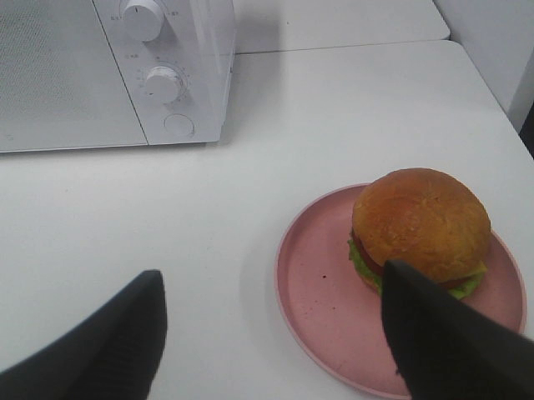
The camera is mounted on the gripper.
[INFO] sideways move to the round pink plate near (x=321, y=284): 55 mm to the right
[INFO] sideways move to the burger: 120 mm to the right
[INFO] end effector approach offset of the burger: 182 mm
